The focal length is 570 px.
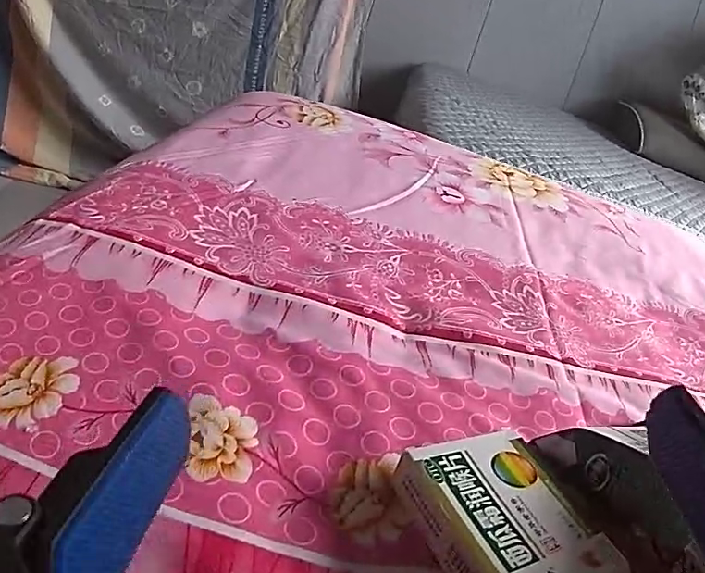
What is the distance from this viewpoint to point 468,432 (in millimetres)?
301

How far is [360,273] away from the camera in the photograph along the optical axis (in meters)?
0.42

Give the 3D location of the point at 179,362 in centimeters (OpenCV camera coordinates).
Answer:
(-9.2, 4.1, 29.0)

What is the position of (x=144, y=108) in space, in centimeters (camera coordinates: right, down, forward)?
(-60.6, -48.9, 149.8)

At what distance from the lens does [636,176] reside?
1471 millimetres

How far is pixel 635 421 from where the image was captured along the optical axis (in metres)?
0.34

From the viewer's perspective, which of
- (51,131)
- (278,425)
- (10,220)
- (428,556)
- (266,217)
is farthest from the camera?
(51,131)

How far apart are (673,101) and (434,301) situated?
205.5 centimetres

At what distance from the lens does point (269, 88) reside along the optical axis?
1469 mm

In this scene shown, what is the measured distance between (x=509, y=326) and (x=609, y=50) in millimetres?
1890

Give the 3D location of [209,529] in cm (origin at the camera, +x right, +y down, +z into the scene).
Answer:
(-6.0, 10.0, 21.4)

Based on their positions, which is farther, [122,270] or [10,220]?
[10,220]

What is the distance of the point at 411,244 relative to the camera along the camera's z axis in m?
0.47

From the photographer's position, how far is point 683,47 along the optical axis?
1797mm

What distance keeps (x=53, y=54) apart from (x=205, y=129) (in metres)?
1.20

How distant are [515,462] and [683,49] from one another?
219.4 cm

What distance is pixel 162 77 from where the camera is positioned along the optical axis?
145.3cm

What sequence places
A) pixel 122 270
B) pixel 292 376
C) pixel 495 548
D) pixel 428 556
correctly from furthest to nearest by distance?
pixel 122 270
pixel 292 376
pixel 428 556
pixel 495 548

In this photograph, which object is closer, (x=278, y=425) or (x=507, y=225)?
(x=278, y=425)

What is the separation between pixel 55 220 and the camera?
36.4 centimetres

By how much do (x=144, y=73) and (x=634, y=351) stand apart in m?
1.46

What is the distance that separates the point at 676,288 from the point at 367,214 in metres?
0.33

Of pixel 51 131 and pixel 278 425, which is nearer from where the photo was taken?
pixel 278 425
